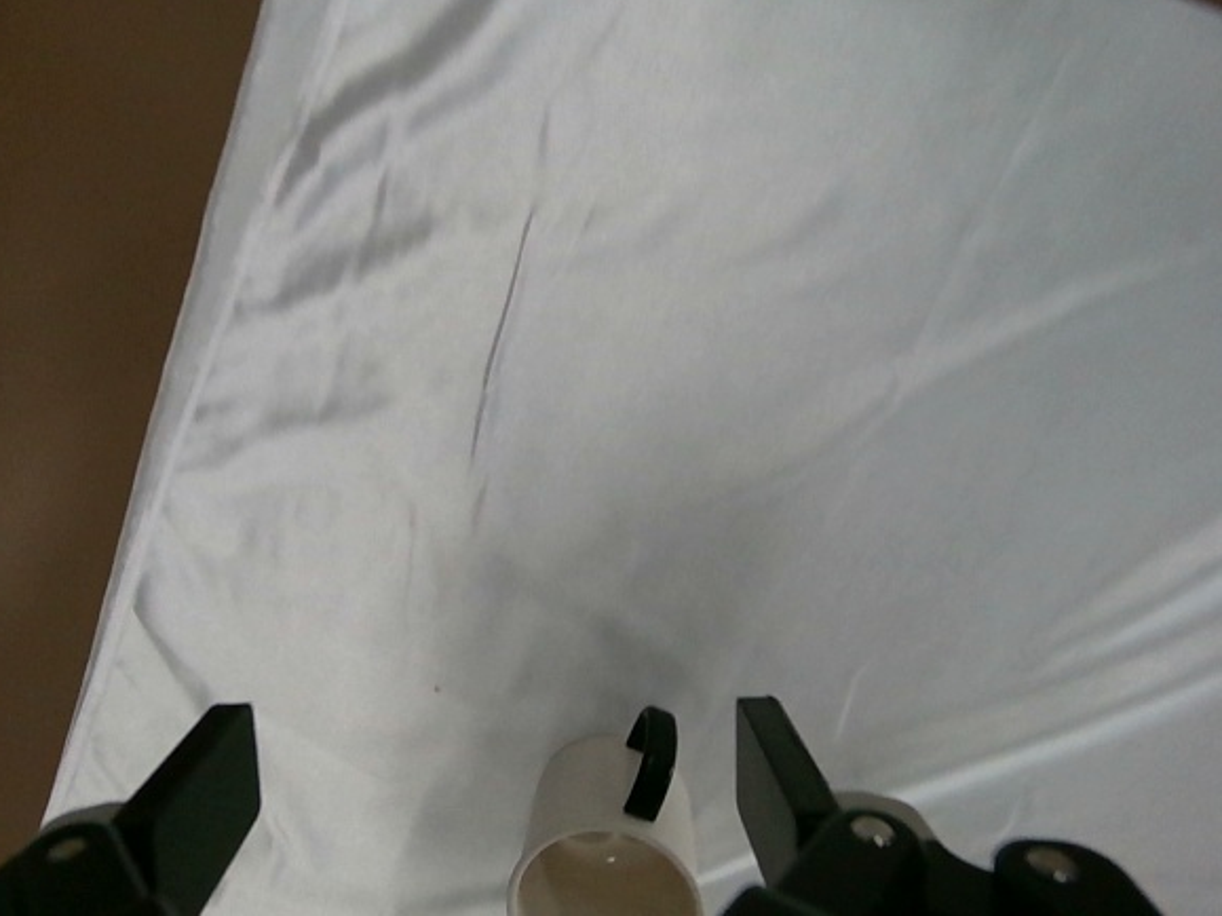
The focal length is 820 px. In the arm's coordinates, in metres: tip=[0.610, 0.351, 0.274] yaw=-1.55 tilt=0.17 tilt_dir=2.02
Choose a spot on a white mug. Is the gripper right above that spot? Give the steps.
White mug: pixel (611, 851)
Going straight down, the gripper lands at: (605, 430)
Offset right in the picture ≈ 0.005 m
Offset up in the picture ≈ -0.237 m
Picture right, in the arm's axes = (cos(yaw), sin(yaw)) = (cos(-1.55), sin(-1.55)) = (0.021, -1.000)
Picture up, in the arm's axes = (-sin(yaw), cos(yaw)) = (1.000, 0.021)
Move = offset right × picture right + offset up × picture up = 0.005 × (0.021, -1.000) + (-0.237) × (1.000, 0.021) = (-0.237, -0.010) m
New position = tip + move = (0.610, 0.351) + (-0.237, -0.010) = (0.373, 0.341) m
Distance to move = √((-0.237)² + (-0.010)²) = 0.237 m
Lined up (within 0.02 m)? 0.237 ≥ 0.02, so no
